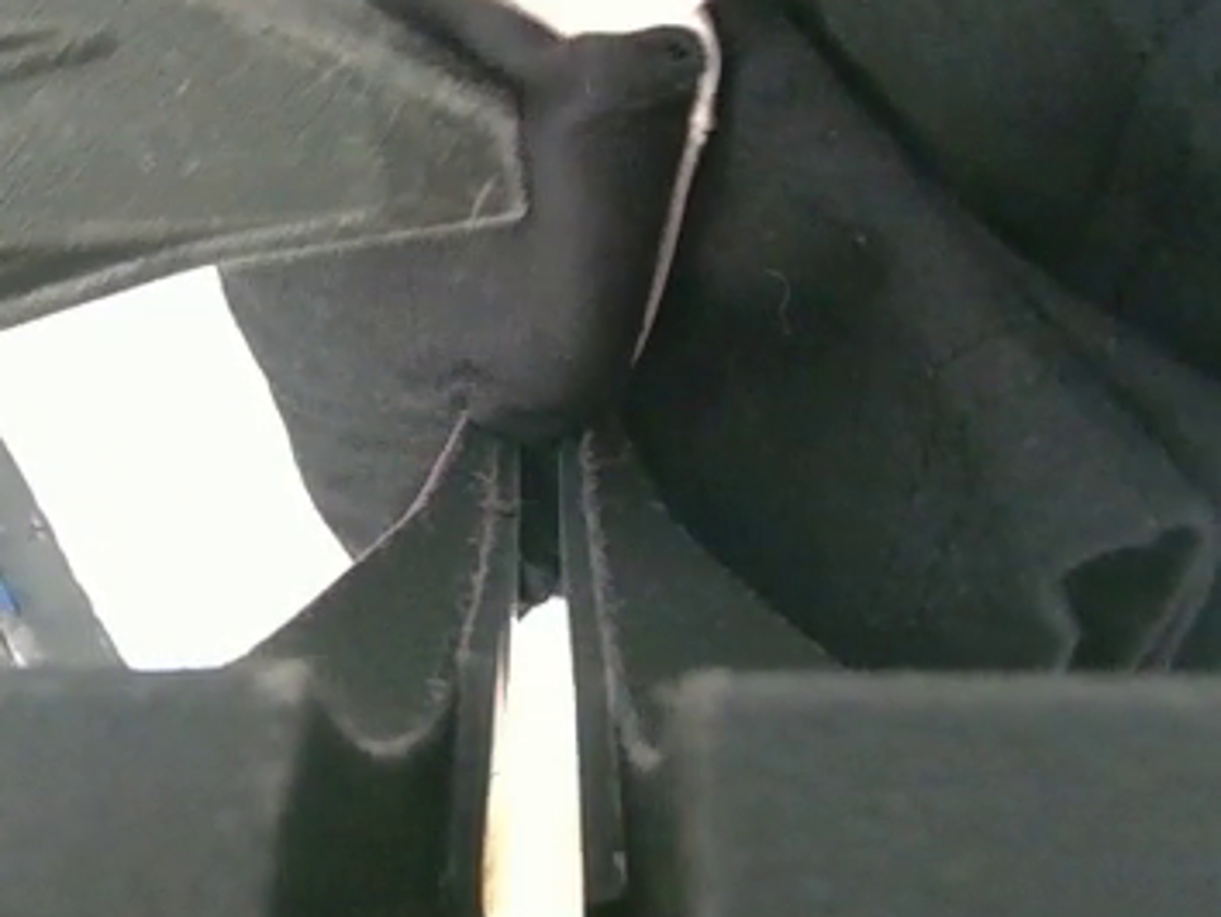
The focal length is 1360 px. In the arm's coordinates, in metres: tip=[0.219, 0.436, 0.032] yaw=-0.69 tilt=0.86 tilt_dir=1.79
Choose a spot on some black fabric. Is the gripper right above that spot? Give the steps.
Black fabric: pixel (1174, 218)
Spot straight below the gripper: (633, 388)
Offset right in the picture: about 0.062 m
Offset up in the picture: about 0.042 m
Picture right, in the arm's axes = (cos(yaw), sin(yaw)) = (cos(-0.69), sin(-0.69)) = (0.771, -0.637)
Picture up, in the arm's axes = (-sin(yaw), cos(yaw)) = (0.637, 0.771)
Move = offset right * picture right + offset up * picture up = 0.062 * (0.771, -0.637) + 0.042 * (0.637, 0.771) = (0.075, -0.007) m
New position = tip + move = (0.219, 0.436) + (0.075, -0.007) = (0.294, 0.429) m
Distance to move = sqrt(0.075^2 + (-0.007)^2) = 0.075 m
Lined up (within 0.02 m)? 0.075 >= 0.02, so no
